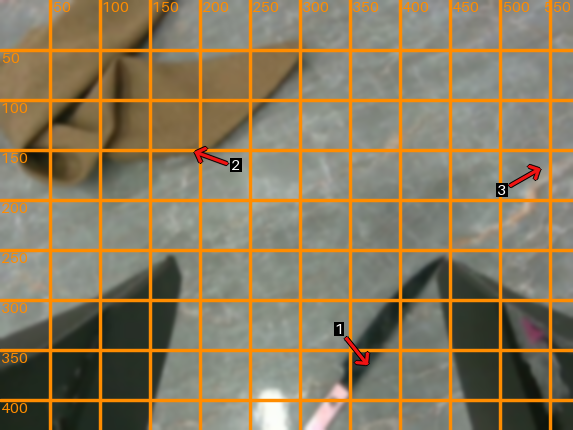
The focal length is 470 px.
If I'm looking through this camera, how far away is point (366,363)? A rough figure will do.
approx. 0.33 metres
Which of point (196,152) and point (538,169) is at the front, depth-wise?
point (538,169)
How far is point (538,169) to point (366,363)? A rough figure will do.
approx. 0.19 metres
